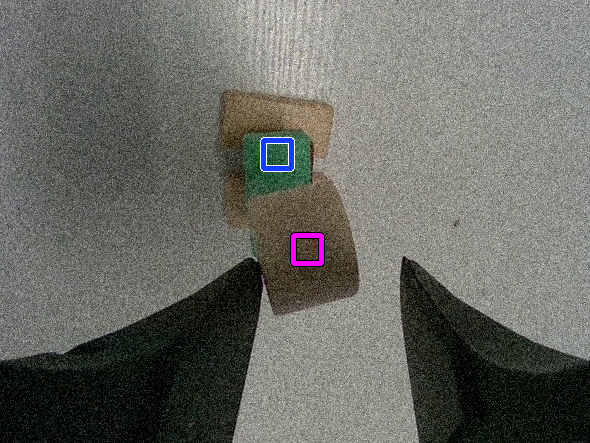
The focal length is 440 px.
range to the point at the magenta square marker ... 14cm
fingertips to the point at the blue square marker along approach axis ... 7cm
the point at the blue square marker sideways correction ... left: 3cm
